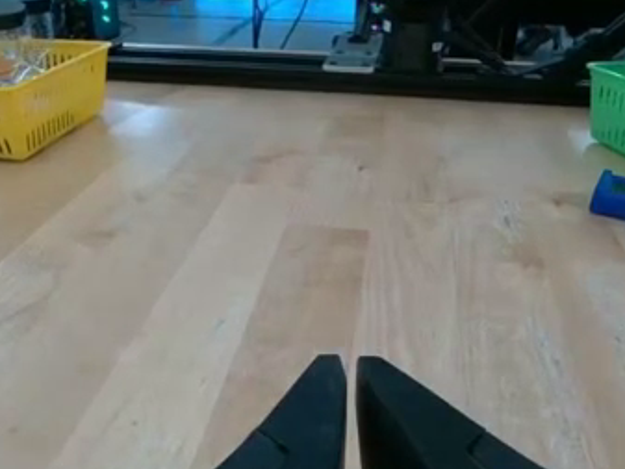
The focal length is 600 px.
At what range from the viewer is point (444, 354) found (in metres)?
0.252

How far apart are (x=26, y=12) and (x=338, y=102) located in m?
0.271

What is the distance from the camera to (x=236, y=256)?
1.050ft

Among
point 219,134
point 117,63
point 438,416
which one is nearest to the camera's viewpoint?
point 438,416

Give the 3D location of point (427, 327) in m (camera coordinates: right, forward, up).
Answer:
(0.051, 0.269, -0.042)

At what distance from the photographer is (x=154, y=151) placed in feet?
1.491

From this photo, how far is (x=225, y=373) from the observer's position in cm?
23.9

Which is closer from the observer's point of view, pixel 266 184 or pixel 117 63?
pixel 266 184

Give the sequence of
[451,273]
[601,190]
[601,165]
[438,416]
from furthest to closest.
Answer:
1. [601,165]
2. [601,190]
3. [451,273]
4. [438,416]

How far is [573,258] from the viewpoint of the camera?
1.068 feet

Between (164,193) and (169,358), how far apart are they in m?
0.167

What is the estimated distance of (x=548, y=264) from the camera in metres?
0.319

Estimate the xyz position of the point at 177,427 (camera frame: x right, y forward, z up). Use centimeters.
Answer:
(-4.9, 21.1, -7.0)

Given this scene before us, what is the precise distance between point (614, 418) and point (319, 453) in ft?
0.639

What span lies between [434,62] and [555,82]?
113 millimetres

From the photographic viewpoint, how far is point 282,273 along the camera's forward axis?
0.306 m

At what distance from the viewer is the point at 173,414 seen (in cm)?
21.8

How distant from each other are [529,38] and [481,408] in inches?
31.20

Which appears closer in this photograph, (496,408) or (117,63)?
(496,408)

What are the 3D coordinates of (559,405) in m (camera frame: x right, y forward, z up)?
(0.094, 0.228, -0.065)

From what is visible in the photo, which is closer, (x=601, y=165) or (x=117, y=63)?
(x=601, y=165)

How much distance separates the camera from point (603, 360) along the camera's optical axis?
25.1 centimetres

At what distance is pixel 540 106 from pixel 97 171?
0.397 m
